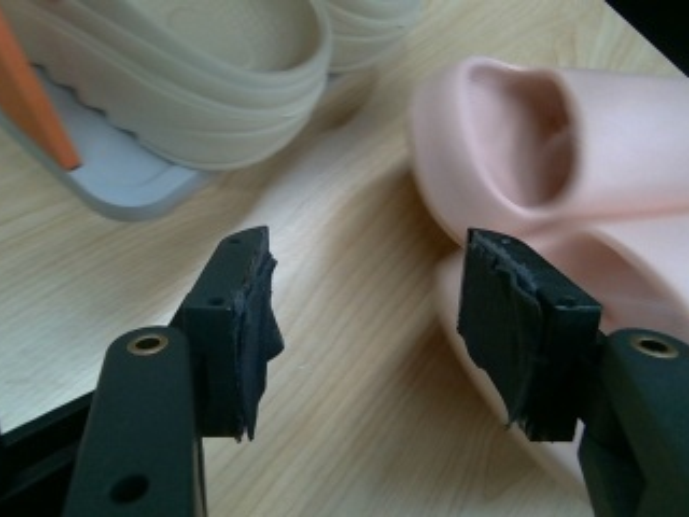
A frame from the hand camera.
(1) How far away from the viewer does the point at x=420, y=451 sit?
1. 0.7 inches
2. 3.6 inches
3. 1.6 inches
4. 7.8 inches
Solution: 4. 7.8 inches
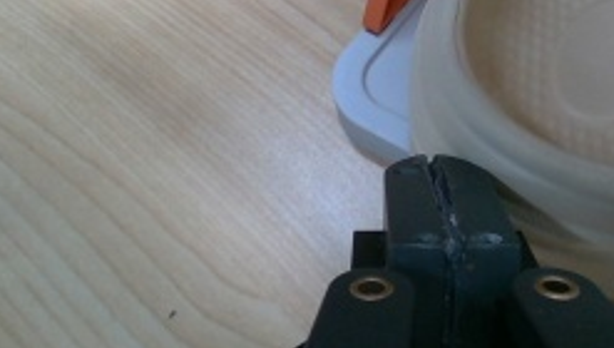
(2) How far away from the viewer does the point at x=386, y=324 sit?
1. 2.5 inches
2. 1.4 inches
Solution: 1. 2.5 inches
